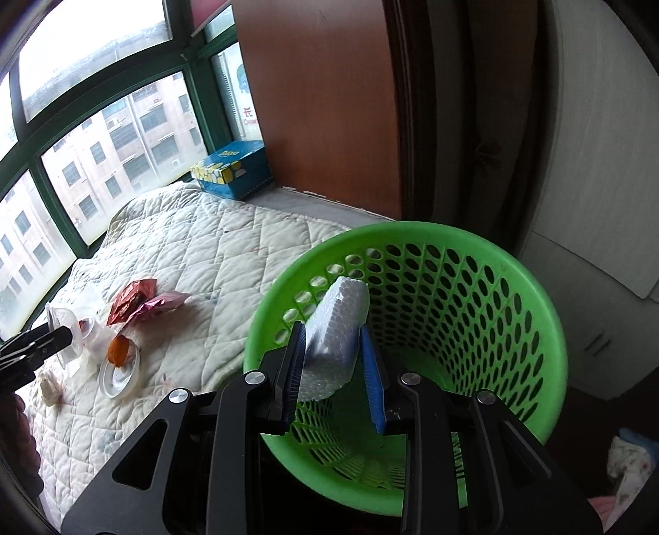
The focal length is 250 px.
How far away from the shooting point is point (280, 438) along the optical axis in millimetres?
135

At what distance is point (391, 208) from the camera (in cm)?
36.1

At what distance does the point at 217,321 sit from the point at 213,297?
0.04 meters

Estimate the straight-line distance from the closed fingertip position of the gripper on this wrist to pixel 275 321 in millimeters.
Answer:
101

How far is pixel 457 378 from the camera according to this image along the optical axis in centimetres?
32.5

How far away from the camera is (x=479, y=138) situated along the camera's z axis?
44.8 centimetres

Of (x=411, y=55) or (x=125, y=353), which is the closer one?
(x=411, y=55)

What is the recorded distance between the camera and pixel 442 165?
384 mm

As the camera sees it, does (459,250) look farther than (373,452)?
No

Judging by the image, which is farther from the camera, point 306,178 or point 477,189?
point 477,189

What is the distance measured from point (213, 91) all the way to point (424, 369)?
98.9 cm

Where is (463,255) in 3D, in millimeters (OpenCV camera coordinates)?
(145, -12, 253)

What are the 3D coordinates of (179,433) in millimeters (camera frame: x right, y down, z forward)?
(-41, 45, 48)

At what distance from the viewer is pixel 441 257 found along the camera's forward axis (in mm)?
270

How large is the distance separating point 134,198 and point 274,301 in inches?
29.01

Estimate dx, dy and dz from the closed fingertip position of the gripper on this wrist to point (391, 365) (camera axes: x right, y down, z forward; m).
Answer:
(0.021, 0.000, -0.043)

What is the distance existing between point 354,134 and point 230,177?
0.942ft

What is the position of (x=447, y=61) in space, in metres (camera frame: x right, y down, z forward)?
(0.185, -0.328, 0.276)

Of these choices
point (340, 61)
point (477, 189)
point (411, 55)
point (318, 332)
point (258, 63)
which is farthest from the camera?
point (477, 189)

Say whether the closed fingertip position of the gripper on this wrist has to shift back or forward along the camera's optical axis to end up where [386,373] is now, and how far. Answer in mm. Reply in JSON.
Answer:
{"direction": "back", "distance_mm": 48}

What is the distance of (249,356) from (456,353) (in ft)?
0.95

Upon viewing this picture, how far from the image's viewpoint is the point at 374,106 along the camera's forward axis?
0.869ft

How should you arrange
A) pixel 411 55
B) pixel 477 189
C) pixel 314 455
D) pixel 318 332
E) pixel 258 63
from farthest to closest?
pixel 477 189 → pixel 258 63 → pixel 411 55 → pixel 314 455 → pixel 318 332

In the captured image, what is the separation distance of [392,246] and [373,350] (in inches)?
7.79

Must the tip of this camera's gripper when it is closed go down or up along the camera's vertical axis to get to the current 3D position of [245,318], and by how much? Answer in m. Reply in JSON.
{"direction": "down", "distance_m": 0.024}

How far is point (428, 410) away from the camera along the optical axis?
0.06 m

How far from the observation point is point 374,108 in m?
0.27
